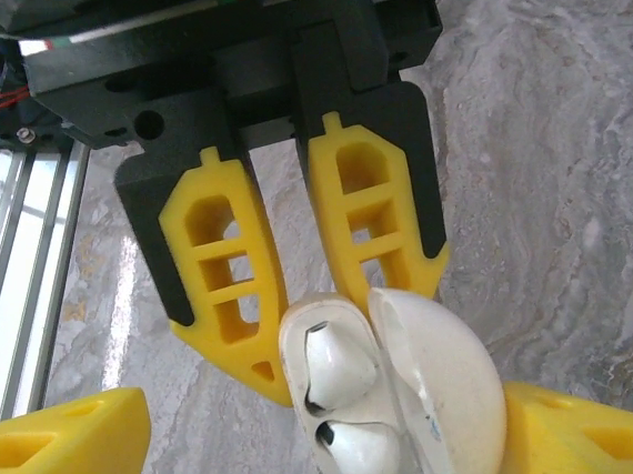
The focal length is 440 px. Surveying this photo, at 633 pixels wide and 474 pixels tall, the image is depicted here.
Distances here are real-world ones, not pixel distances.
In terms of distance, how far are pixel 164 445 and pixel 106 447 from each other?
25.9 cm

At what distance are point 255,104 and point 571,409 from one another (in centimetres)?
9.6

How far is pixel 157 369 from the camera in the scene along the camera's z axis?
12.58 inches

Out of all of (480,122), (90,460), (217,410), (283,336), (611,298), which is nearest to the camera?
(90,460)

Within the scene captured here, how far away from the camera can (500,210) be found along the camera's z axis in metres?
0.39

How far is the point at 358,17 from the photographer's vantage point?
0.09m

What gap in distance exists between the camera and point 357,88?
0.09 metres

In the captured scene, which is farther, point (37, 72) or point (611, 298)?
point (611, 298)

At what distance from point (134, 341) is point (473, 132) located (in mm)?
355

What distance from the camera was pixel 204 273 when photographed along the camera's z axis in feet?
0.31

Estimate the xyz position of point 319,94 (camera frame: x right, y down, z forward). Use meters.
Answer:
(0.001, -0.029, 0.087)

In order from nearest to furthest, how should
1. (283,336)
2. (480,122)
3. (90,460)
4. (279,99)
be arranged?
(90,460) < (283,336) < (279,99) < (480,122)

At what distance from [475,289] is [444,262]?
0.28 m

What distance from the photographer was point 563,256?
0.38m

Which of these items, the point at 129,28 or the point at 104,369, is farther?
the point at 104,369

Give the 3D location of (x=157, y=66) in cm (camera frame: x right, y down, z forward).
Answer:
(-3.2, -3.4, 8.6)

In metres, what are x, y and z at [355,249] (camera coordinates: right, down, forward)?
(0.009, 0.003, 0.097)

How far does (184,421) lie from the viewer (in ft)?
1.01

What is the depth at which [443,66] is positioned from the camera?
0.45m

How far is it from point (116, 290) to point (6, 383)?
98 millimetres

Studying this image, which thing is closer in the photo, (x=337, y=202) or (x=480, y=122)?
(x=337, y=202)

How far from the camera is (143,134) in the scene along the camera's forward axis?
90 mm

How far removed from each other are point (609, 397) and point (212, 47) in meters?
0.39
